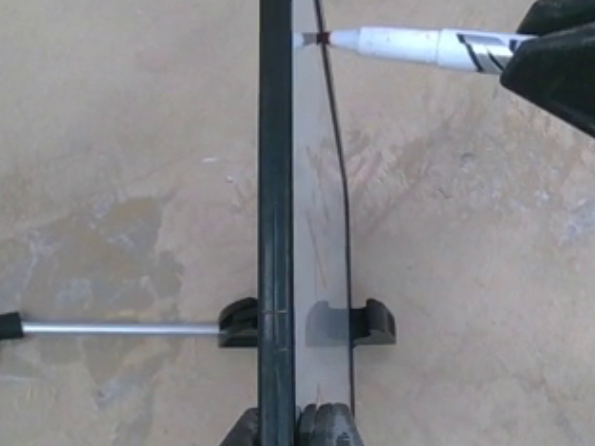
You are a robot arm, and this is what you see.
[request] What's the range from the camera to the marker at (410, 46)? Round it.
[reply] About 0.21 metres.
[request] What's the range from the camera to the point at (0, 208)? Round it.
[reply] About 0.35 metres.
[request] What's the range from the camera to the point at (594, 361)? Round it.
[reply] About 0.37 metres.
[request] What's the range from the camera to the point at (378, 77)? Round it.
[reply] About 0.40 metres.
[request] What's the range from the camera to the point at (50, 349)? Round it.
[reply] About 0.33 metres.
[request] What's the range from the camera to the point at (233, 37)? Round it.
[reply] About 0.39 metres.
